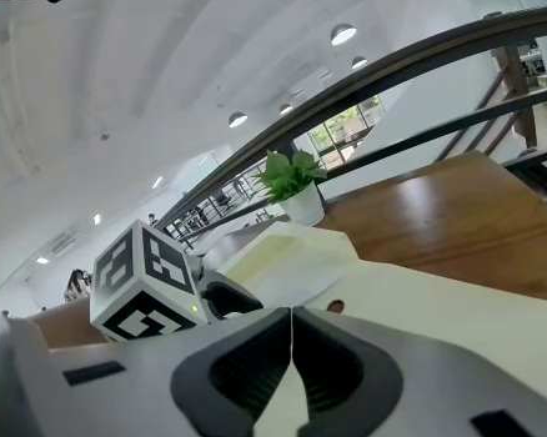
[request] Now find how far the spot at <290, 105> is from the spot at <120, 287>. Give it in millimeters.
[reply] Around 6567 millimeters, point to point.
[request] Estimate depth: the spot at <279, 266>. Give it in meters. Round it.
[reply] I'd say 0.39 meters.
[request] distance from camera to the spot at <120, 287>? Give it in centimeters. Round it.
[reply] Estimated at 11 centimeters.
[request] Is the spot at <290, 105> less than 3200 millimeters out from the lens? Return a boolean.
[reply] False
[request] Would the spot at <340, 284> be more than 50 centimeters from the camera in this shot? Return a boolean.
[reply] False
